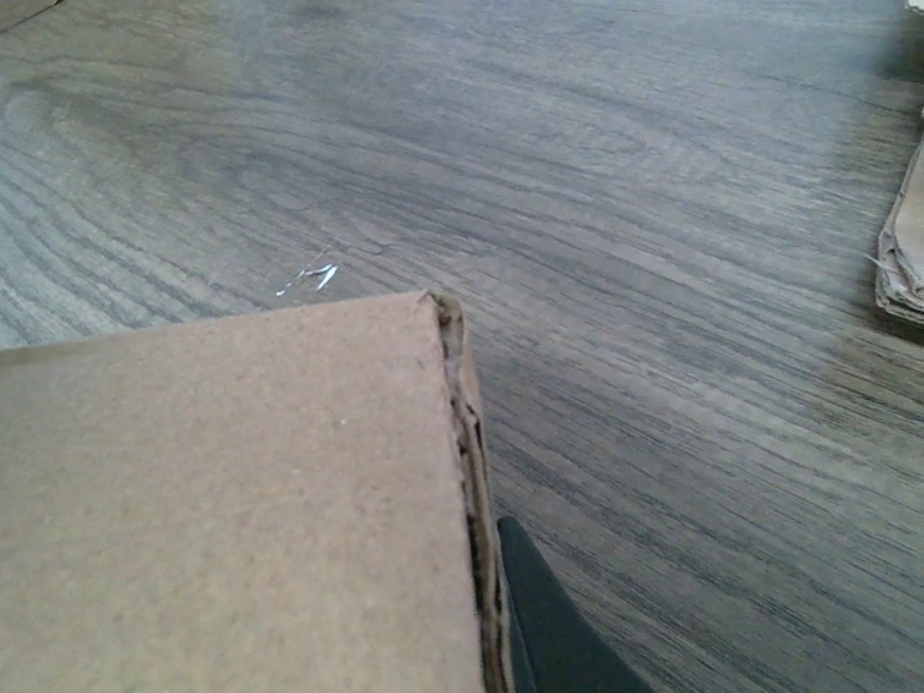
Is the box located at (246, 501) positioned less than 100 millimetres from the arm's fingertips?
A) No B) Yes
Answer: B
